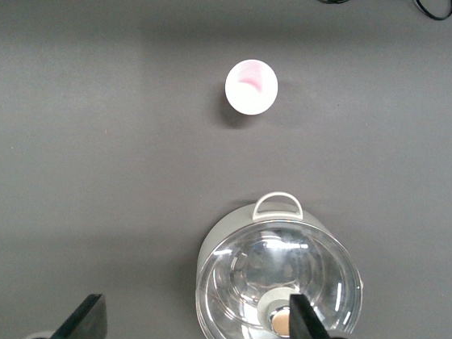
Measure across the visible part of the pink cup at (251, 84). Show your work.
Real size ≈ 7.9 cm
Edge pixels: (251, 60), (251, 115)
Size in pixels = 115 − 60 = 55 px
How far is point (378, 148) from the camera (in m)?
0.546
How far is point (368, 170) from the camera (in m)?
0.552
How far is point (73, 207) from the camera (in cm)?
56.5
